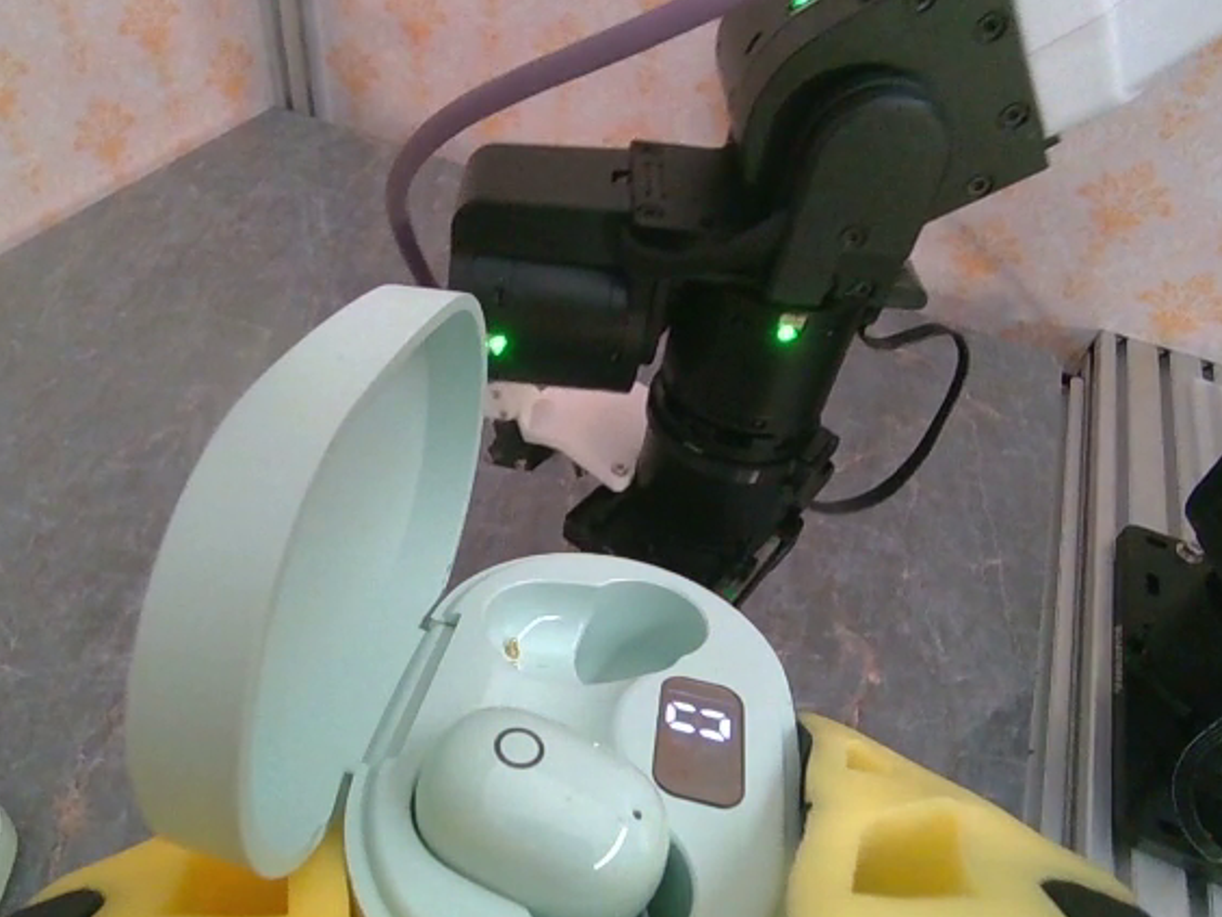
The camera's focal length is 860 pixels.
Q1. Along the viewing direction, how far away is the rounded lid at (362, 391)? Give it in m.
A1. About 0.062 m.

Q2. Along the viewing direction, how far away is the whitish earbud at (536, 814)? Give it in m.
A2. About 0.065 m.

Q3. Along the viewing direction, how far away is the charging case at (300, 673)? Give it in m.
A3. About 0.075 m.

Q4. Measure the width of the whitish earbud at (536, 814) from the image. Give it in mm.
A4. About 13 mm.

